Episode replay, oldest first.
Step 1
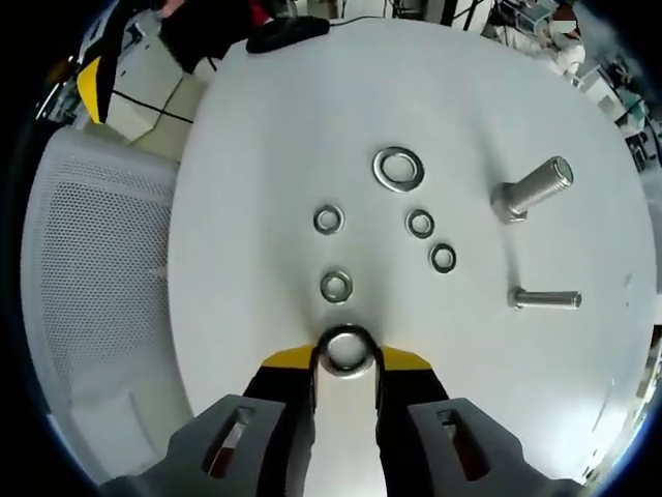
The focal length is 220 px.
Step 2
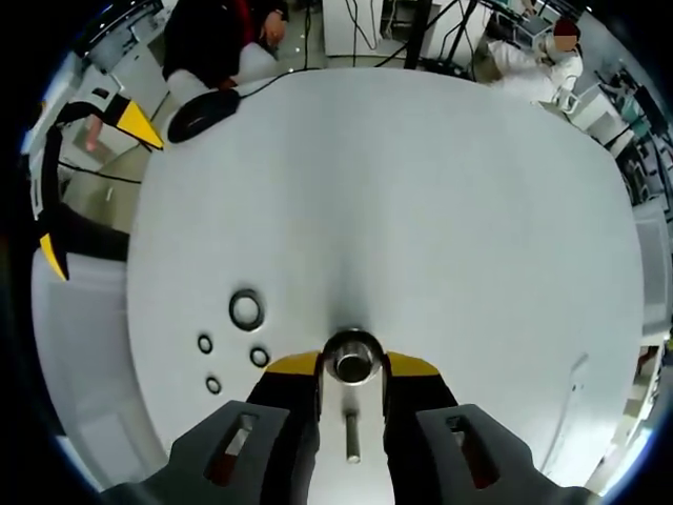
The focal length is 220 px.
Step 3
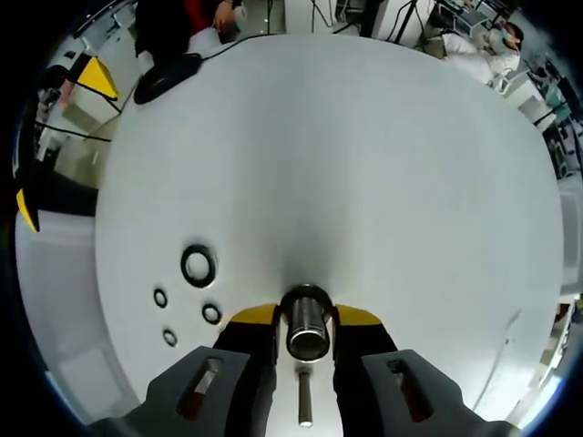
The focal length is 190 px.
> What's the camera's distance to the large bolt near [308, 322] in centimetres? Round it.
8
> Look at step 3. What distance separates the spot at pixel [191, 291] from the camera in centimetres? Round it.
13
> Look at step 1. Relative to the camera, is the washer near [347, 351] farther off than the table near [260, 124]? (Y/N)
N
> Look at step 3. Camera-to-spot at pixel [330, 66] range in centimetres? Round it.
16
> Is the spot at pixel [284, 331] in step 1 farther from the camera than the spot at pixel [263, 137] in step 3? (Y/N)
N
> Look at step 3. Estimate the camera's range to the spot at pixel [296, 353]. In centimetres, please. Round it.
7
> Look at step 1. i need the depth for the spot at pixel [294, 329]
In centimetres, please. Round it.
13
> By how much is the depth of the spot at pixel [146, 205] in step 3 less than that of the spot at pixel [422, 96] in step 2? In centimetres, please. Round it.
6
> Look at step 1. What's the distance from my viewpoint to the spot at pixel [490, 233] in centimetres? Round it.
12
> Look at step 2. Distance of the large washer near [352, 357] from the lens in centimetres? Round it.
10
